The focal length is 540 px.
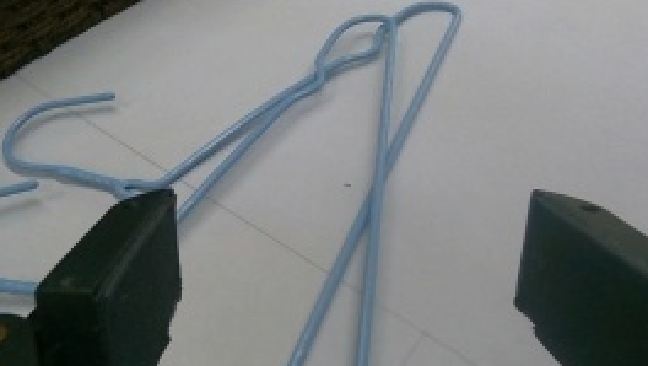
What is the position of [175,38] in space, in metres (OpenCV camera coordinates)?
(-0.095, -0.092, 0.338)

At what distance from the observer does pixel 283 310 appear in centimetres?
20.4

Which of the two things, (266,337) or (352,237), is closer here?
(266,337)

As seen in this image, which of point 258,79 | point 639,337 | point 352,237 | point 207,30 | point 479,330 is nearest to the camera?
point 639,337

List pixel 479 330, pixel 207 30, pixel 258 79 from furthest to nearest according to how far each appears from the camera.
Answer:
pixel 207 30
pixel 258 79
pixel 479 330

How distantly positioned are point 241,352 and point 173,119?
14.3cm

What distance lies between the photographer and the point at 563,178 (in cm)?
24.1

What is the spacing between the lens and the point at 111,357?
68 mm

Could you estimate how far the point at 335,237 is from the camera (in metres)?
0.23

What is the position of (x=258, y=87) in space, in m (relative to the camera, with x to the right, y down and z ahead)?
(-0.037, -0.053, 0.300)

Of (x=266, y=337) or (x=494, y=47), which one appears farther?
(x=494, y=47)

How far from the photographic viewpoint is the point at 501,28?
0.32 m

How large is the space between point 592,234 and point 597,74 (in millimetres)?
239

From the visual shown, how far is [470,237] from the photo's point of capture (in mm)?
223

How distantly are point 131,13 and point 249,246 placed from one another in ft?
0.73

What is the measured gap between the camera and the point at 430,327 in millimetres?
196

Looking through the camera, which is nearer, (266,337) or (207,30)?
(266,337)

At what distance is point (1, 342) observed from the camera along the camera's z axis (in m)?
0.06

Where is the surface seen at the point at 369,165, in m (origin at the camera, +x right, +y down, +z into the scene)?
(0.021, -0.008, 0.254)

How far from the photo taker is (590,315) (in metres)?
0.08

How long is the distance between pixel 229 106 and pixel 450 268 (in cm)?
14.7

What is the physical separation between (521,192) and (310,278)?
0.10 metres

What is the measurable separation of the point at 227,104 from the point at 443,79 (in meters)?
0.12
